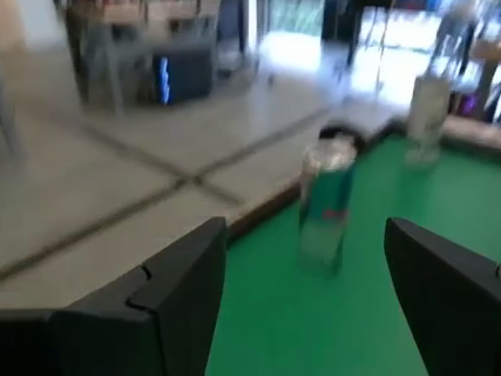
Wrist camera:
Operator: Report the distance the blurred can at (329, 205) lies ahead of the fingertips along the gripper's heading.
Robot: About 24.5cm
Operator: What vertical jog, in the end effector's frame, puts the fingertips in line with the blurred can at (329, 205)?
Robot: 10.7cm down
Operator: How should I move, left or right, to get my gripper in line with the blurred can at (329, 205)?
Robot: Right
